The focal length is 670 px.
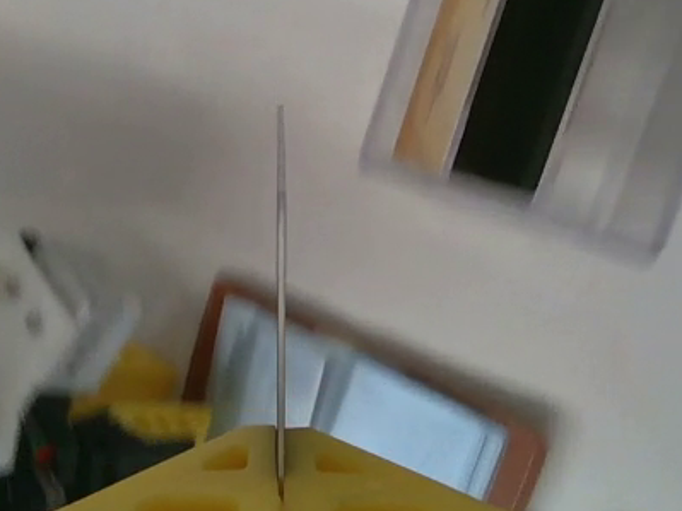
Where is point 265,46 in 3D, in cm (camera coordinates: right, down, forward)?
(-3.5, -9.7, 30.5)

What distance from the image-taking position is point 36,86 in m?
0.36

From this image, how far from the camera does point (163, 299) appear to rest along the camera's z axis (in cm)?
33.2

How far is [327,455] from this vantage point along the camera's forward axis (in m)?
0.08

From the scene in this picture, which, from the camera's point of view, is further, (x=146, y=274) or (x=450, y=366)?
(x=146, y=274)

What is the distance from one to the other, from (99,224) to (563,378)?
23.6cm

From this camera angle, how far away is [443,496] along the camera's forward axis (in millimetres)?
74

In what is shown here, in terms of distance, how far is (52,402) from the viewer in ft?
0.81

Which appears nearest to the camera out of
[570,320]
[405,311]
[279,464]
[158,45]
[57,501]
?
[279,464]

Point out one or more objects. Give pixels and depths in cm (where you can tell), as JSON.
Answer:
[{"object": "card holder", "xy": [390, 411], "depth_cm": 28.1}, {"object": "thin credit card", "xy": [281, 272]}]

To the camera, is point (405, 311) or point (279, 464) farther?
point (405, 311)

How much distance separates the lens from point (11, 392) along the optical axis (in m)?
0.22

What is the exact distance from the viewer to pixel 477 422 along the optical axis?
0.27 metres

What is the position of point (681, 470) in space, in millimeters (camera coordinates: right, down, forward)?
(116, 74, 246)

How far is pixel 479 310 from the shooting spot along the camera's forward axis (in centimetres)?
27.1

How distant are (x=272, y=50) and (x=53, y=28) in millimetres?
145

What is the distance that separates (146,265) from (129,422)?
0.312 feet

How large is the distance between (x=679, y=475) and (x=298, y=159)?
0.616 feet
